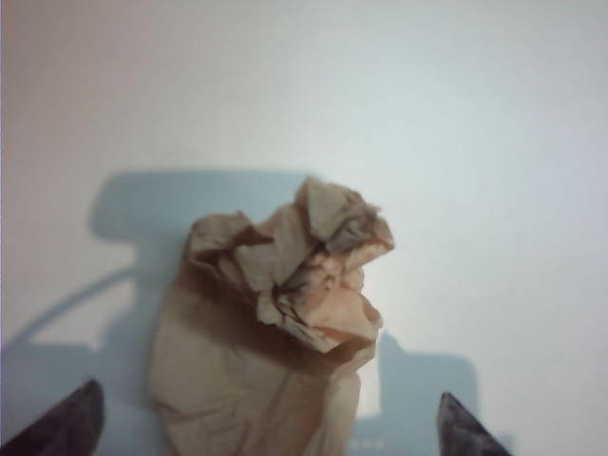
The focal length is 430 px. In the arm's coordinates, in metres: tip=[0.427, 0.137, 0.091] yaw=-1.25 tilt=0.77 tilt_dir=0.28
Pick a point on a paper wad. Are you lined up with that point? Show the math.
Paper wad: at (245, 327)
Where the gripper would land if lowered vertically: (277, 372)
Gap right in the picture ≈ -0.011 m
Gap up in the picture ≈ 0.013 m
Picture right, in the arm's axes = (cos(yaw), sin(yaw)) = (cos(-1.25), sin(-1.25)) = (0.315, -0.949)
Picture up, in the arm's axes = (-sin(yaw), cos(yaw)) = (0.949, 0.315)
Move = gap right · picture right + gap up · picture up = -0.011 · (0.315, -0.949) + 0.013 · (0.949, 0.315) = (0.009, 0.015) m
Target = tip + move = (0.427, 0.137) + (0.009, 0.015) = (0.436, 0.152) m
Length of the move = √(0.009² + 0.015²) = 0.017 m
Lined up (within 0.02 m)? 0.017 < 0.02, so yes
